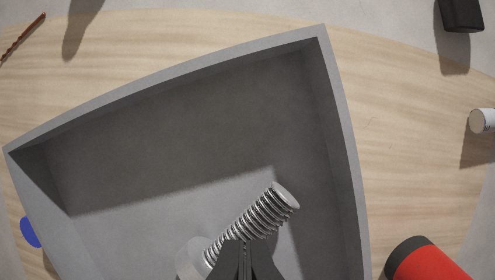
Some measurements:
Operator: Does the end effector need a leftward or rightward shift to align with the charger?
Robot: right
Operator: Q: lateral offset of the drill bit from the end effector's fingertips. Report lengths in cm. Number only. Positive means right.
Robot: -16.1
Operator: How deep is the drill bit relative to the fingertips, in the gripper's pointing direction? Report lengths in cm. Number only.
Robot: 3.0
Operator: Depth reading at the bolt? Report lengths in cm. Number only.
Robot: 12.1
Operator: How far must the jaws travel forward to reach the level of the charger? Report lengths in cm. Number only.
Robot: 1.1
